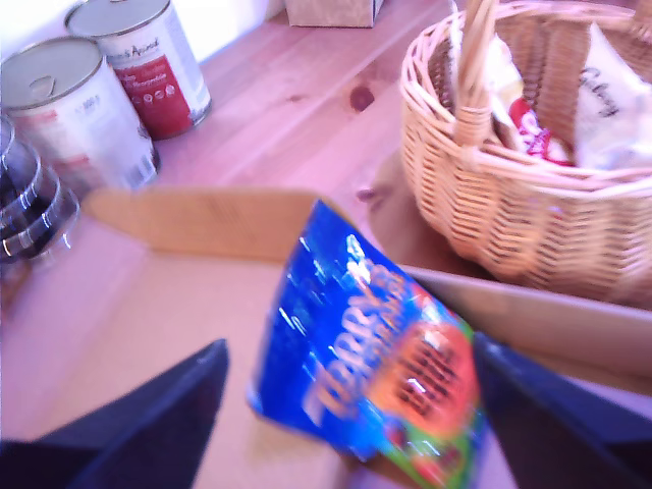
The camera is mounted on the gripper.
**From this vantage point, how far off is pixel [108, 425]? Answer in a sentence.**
In this image, the depth of pixel [108, 425] is roughly 8.5 cm.

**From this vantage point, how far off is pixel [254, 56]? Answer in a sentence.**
In this image, the depth of pixel [254, 56] is roughly 63.9 cm.

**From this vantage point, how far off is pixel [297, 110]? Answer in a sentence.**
In this image, the depth of pixel [297, 110] is roughly 55.2 cm.

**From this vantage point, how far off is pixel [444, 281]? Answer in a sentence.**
In this image, the depth of pixel [444, 281] is roughly 28.0 cm.

